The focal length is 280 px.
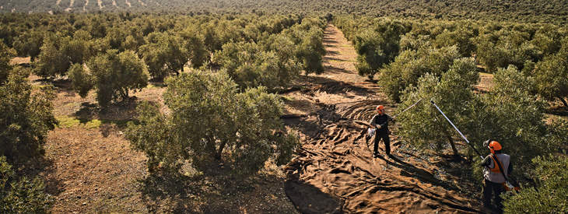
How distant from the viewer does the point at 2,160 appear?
1166 cm

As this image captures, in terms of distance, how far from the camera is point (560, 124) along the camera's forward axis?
39.1 ft

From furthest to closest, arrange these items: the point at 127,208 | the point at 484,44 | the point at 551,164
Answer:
the point at 484,44 → the point at 127,208 → the point at 551,164

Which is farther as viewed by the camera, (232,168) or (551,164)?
(232,168)

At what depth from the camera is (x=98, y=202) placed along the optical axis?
40.9ft

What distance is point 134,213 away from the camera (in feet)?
38.3

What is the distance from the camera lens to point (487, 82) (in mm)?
31797

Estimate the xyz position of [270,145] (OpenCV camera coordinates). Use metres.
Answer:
(-0.66, 1.84, 13.39)

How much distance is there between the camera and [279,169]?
15047 millimetres

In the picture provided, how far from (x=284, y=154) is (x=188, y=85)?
5.72 m

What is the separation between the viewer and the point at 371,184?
43.7 ft

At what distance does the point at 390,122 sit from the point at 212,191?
1356 centimetres

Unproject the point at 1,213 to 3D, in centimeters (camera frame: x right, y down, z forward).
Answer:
(-889, 336, 875)

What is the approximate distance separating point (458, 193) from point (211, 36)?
4273 cm

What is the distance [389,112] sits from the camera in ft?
75.6

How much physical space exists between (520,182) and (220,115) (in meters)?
13.7

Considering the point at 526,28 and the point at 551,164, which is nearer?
the point at 551,164

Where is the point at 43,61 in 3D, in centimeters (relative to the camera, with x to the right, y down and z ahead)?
(-2822, -531, 3266)

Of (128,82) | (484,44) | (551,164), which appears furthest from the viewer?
(484,44)

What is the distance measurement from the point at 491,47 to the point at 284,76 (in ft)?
77.5

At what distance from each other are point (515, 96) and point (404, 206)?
7214 millimetres

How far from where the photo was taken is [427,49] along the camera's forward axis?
2431 centimetres

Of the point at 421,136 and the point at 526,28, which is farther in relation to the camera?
the point at 526,28
